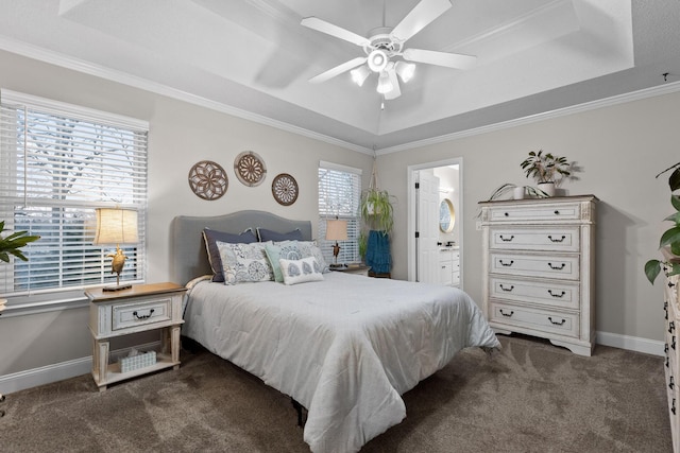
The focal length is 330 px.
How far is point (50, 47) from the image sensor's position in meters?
2.44

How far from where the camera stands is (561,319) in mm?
3191

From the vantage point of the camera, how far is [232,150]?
142 inches

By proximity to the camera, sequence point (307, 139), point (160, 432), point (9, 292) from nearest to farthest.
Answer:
point (160, 432), point (9, 292), point (307, 139)

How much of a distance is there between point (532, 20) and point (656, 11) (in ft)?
3.11

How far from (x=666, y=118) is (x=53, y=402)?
215 inches

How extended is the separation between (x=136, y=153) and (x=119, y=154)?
0.15 metres

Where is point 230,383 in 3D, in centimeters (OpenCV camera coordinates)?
(-82, 117, 246)

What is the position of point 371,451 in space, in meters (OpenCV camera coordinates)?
(0.16, 1.17, 1.71)

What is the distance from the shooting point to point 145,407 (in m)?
2.13

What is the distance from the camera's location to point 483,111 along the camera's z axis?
363 cm

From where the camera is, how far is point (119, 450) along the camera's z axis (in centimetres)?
173

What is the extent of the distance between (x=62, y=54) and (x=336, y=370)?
3074 millimetres

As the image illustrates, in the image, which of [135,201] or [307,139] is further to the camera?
[307,139]

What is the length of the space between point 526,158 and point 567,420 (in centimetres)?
281

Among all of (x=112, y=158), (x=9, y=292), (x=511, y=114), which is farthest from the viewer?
(x=511, y=114)

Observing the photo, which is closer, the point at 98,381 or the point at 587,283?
the point at 98,381

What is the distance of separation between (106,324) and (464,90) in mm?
3943

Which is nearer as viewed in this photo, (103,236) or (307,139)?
(103,236)

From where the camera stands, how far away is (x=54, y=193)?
2.51 metres

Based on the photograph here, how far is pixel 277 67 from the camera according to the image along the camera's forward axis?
3.17 metres

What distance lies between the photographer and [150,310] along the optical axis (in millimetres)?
2535

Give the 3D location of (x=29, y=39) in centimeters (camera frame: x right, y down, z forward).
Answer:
(-222, -133, 235)
